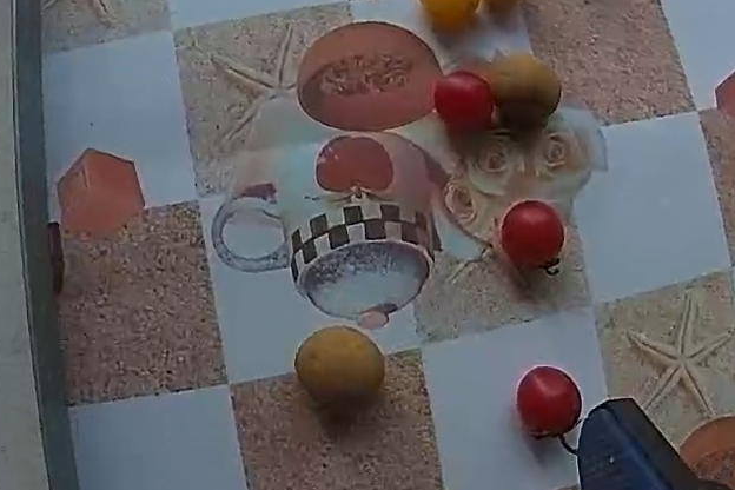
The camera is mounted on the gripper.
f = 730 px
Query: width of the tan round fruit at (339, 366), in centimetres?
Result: 2.6 cm
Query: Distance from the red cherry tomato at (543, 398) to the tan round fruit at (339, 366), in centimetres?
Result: 7.0 cm
